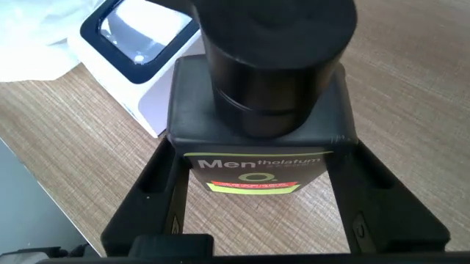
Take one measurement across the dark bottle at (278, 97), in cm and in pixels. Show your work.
Real size: about 6.3 cm
Edges: (171, 97), (348, 97)
Apparent size = 348 - 171 = 177 px
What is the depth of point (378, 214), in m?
0.07
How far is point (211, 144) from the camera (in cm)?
8.0
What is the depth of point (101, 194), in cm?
17.9
